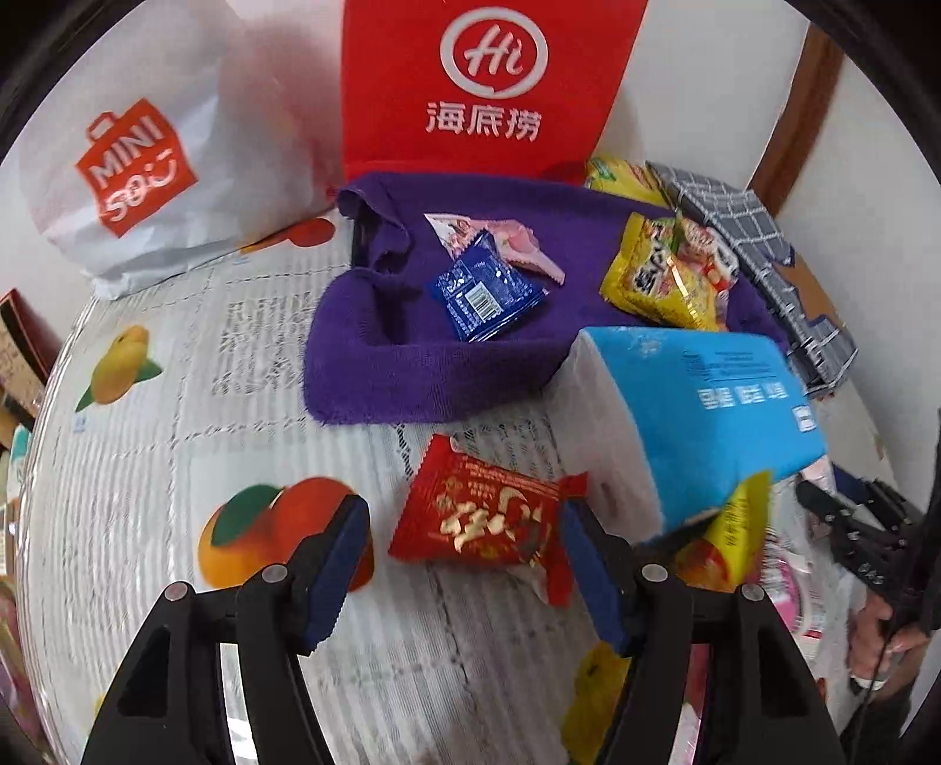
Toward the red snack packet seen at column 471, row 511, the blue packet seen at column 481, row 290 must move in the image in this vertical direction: down.
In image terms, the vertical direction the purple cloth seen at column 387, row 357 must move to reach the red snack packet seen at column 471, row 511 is down.
